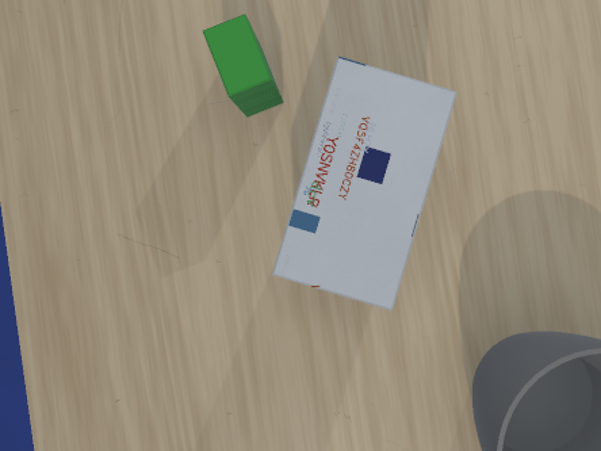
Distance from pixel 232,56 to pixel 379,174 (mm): 97
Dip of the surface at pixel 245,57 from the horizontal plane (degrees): 0
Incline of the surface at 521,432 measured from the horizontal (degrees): 0
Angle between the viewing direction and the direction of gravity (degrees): 5
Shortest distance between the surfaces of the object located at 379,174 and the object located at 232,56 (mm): 30
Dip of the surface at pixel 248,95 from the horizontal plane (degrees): 89
